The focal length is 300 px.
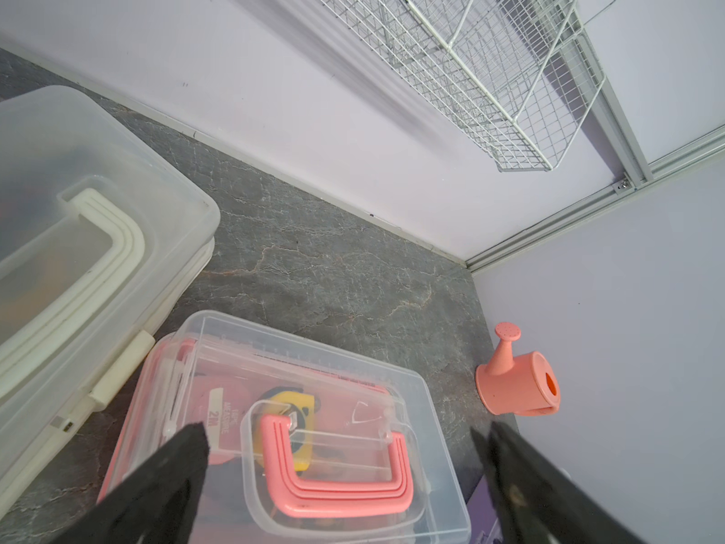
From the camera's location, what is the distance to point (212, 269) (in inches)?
13.96

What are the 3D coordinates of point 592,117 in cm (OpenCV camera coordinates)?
(39.8, -25.3, 56.5)

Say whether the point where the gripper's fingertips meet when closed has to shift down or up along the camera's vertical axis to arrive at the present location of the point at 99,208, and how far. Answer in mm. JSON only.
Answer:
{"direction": "up", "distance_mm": 88}

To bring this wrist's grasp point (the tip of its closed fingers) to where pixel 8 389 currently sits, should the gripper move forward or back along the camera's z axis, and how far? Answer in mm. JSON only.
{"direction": "forward", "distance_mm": 33}

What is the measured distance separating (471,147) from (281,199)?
35.3cm

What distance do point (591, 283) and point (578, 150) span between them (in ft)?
0.90

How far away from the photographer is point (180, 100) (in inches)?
15.70

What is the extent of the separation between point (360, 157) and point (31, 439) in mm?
511

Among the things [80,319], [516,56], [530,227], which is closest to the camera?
[80,319]

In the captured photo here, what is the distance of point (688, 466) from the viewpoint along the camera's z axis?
0.56 m

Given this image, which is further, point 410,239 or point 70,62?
point 410,239

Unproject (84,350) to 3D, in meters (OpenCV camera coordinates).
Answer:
(-0.153, 0.040, 0.155)

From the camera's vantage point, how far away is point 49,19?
0.30 m

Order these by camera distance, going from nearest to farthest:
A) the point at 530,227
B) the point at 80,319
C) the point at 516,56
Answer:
1. the point at 80,319
2. the point at 516,56
3. the point at 530,227

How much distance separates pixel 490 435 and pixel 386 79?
1.498 feet

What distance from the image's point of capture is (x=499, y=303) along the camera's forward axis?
0.83 m

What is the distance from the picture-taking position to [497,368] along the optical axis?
616mm

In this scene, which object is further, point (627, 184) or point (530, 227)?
point (530, 227)

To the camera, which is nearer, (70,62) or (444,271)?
(70,62)

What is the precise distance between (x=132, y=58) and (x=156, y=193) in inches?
10.35

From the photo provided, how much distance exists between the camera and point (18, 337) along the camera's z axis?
0.446 ft

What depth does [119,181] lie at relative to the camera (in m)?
0.20

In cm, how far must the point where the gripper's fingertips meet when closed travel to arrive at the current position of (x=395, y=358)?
43.3

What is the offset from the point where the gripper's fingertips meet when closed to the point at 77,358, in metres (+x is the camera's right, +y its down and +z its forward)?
(-0.146, -0.006, 0.056)

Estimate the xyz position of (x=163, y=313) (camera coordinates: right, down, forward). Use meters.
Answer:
(-0.160, 0.031, 0.232)

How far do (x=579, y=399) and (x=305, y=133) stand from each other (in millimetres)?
728

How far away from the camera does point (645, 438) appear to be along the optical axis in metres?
0.60
